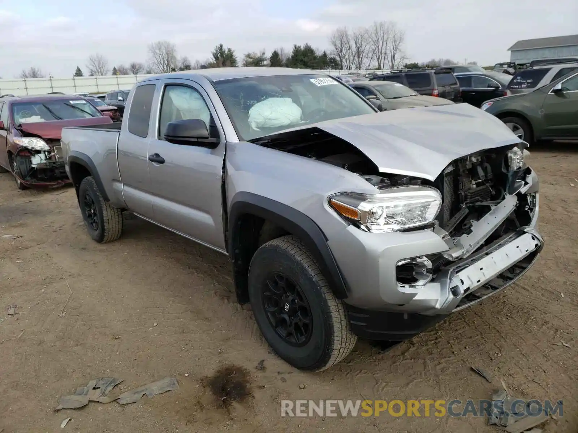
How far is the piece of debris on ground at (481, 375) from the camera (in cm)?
274.2
